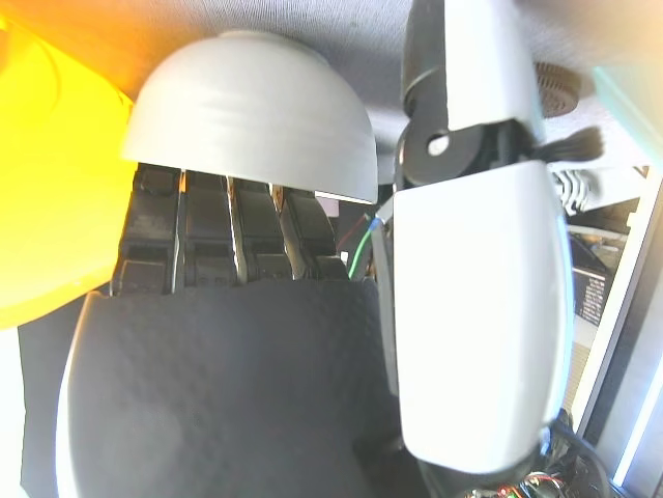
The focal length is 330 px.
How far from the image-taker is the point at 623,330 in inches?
14.72

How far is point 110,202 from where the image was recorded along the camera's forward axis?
20.2 centimetres

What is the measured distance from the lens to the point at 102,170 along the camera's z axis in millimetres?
194

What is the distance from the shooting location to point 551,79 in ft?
0.378

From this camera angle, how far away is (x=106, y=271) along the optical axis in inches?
8.02

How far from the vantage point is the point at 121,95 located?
21.9cm
